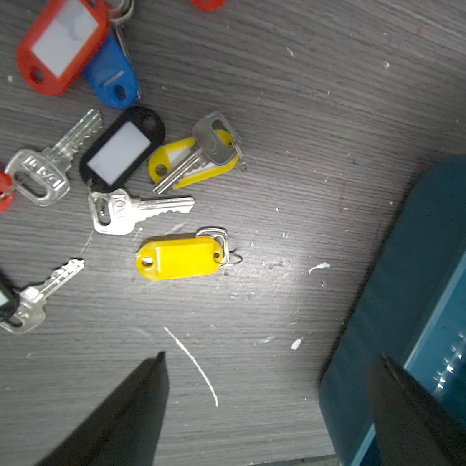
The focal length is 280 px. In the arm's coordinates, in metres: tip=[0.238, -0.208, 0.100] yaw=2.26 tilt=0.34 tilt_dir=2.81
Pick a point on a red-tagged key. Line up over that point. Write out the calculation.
Red-tagged key: pixel (67, 33)
Spot straight below the gripper: (221, 265)
Offset right in the picture ≈ -0.060 m
Offset up in the picture ≈ 0.111 m
Picture right, in the arm's axes = (cos(yaw), sin(yaw)) = (cos(2.26), sin(2.26)) = (-0.636, 0.772)
Picture up, in the arm's axes = (-sin(yaw), cos(yaw)) = (-0.772, -0.636)
Move = offset right × picture right + offset up × picture up = -0.060 × (-0.636, 0.772) + 0.111 × (-0.772, -0.636) = (-0.048, -0.117) m
Goal = tip + move = (0.238, -0.208) + (-0.048, -0.117) = (0.190, -0.325) m
Distance to move = √((-0.048)² + (-0.117)²) = 0.126 m
Lined up before moving (within 0.02 m)? 0.126 ≥ 0.02, so no
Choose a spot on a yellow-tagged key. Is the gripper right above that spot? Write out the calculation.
Yellow-tagged key: pixel (195, 256)
Spot straight below the gripper: (221, 265)
Offset right in the picture ≈ -0.015 m
Offset up in the picture ≈ 0.008 m
Picture right, in the arm's axes = (cos(yaw), sin(yaw)) = (cos(2.26), sin(2.26)) = (-0.636, 0.772)
Picture up, in the arm's axes = (-sin(yaw), cos(yaw)) = (-0.772, -0.636)
Move = offset right × picture right + offset up × picture up = -0.015 × (-0.636, 0.772) + 0.008 × (-0.772, -0.636) = (0.003, -0.017) m
Goal = tip + move = (0.238, -0.208) + (0.003, -0.017) = (0.241, -0.225) m
Distance to move = √(0.003² + (-0.017)²) = 0.017 m
Lined up (within 0.02 m)? 0.017 < 0.02, so yes
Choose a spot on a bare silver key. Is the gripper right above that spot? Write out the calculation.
Bare silver key: pixel (117, 211)
Spot straight below the gripper: (221, 265)
Offset right in the picture ≈ -0.053 m
Offset up in the picture ≈ 0.036 m
Picture right, in the arm's axes = (cos(yaw), sin(yaw)) = (cos(2.26), sin(2.26)) = (-0.636, 0.772)
Picture up, in the arm's axes = (-sin(yaw), cos(yaw)) = (-0.772, -0.636)
Move = offset right × picture right + offset up × picture up = -0.053 × (-0.636, 0.772) + 0.036 × (-0.772, -0.636) = (0.006, -0.064) m
Goal = tip + move = (0.238, -0.208) + (0.006, -0.064) = (0.244, -0.272) m
Distance to move = √(0.006² + (-0.064)²) = 0.064 m
Lined up (within 0.02 m)? 0.064 ≥ 0.02, so no
